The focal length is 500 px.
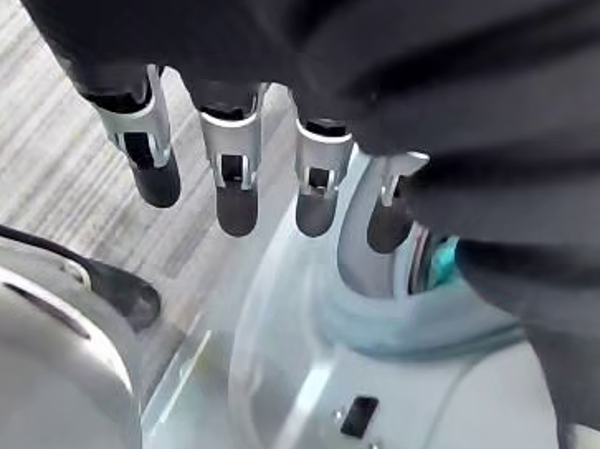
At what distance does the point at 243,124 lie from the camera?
16.4 cm

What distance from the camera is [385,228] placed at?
18.9cm

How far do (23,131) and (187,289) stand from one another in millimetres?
246

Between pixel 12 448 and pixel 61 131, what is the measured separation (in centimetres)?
56.3

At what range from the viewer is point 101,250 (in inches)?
23.35

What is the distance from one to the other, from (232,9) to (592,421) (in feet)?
0.253

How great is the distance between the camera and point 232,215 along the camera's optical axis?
0.217 meters

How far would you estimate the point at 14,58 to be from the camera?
2.058 ft

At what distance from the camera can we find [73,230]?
1.934 feet

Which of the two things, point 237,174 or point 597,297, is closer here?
point 597,297

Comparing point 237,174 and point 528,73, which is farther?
point 237,174

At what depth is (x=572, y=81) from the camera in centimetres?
4.7

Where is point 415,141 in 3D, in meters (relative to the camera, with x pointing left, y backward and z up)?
(-0.014, -0.062, 0.010)

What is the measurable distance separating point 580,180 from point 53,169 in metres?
0.631

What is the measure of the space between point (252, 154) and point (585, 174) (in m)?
0.139

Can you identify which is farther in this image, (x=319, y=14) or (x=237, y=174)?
(x=237, y=174)

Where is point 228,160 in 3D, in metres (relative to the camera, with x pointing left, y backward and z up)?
(0.024, -0.183, 0.021)

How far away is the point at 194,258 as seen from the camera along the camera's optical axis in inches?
24.48

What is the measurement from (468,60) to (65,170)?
620 mm

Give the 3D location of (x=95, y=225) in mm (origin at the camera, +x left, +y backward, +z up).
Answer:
(231, -598, -4)

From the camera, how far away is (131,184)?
0.622 metres
